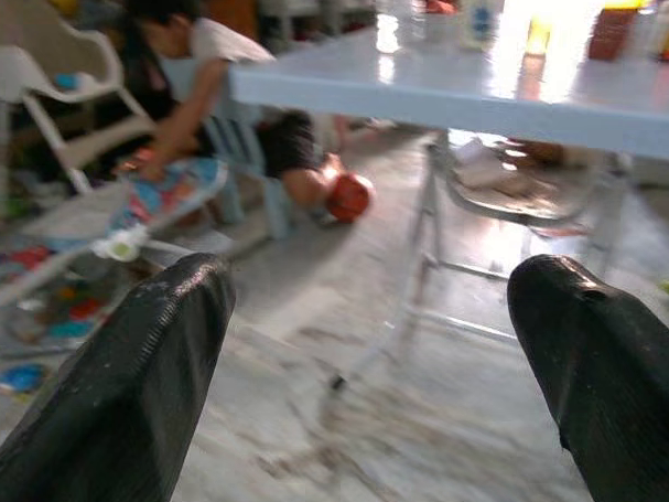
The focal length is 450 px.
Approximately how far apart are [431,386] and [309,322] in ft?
1.218

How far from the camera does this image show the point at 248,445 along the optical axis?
0.927 m

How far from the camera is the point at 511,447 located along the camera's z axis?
2.954 ft

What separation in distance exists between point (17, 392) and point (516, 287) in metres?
1.277

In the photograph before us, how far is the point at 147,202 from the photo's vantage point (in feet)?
4.370

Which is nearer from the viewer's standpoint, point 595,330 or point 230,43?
point 595,330

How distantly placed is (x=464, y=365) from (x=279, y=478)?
497 millimetres

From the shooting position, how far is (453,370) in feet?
3.491

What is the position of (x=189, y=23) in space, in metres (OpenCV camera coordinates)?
(-0.402, -0.627, 1.242)

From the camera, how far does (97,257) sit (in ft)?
3.623

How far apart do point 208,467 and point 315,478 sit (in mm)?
216

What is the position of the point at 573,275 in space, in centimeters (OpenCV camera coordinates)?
(4.6, 0.5, 8.6)

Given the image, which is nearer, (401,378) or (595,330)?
(595,330)

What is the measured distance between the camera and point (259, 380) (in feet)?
3.494

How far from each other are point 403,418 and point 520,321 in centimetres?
93.3

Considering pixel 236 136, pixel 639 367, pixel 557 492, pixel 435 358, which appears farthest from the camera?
pixel 236 136

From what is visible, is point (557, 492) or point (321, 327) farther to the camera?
point (321, 327)

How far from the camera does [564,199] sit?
0.857 m

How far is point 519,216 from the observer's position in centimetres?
88.7

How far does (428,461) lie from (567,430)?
902 millimetres

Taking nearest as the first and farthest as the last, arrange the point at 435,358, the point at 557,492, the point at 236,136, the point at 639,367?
1. the point at 639,367
2. the point at 557,492
3. the point at 435,358
4. the point at 236,136

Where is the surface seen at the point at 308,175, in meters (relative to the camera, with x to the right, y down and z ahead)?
(-0.079, -0.225, 1.349)

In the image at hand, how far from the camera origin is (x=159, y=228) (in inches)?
43.43
